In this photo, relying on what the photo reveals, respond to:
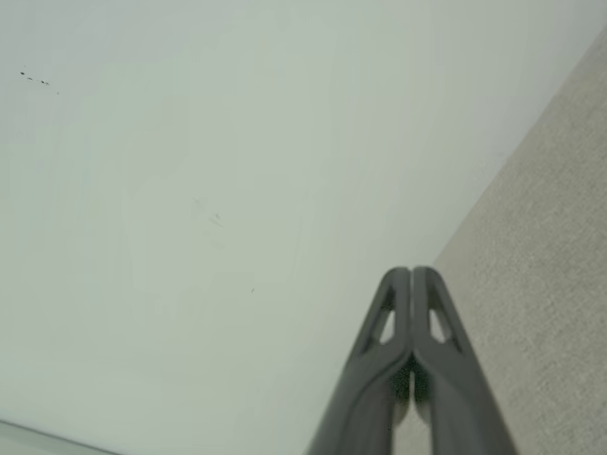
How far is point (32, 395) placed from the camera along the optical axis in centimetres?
107.4

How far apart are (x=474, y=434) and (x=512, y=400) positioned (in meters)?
0.215

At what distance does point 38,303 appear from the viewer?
0.914m

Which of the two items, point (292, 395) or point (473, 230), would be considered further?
point (292, 395)

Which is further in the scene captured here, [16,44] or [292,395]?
[292,395]

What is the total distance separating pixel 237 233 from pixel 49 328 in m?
0.445

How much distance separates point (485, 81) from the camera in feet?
1.762

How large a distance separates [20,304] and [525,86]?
891 millimetres

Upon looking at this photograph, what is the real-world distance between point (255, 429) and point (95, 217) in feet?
1.680

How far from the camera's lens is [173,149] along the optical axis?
0.690 metres

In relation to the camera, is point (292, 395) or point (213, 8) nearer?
point (213, 8)

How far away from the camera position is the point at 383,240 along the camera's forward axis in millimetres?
682

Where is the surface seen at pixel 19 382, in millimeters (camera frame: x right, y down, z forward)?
(-556, 310, 1055)

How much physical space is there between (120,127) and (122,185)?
3.55 inches

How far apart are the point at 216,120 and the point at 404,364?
610mm

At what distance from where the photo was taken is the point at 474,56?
52.8 cm

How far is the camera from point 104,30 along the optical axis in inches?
24.69

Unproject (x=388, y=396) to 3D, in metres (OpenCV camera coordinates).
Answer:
(0.013, 0.026, 0.071)

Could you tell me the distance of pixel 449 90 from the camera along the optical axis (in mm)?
554

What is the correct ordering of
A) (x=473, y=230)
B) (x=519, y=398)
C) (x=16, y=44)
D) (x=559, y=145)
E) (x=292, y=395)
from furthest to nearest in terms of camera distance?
(x=292, y=395), (x=16, y=44), (x=473, y=230), (x=559, y=145), (x=519, y=398)

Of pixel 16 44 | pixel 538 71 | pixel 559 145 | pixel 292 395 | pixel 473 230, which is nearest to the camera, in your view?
pixel 559 145

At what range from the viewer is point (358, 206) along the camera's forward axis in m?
0.664

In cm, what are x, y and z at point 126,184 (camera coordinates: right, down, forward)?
(-24.3, -5.9, 73.9)
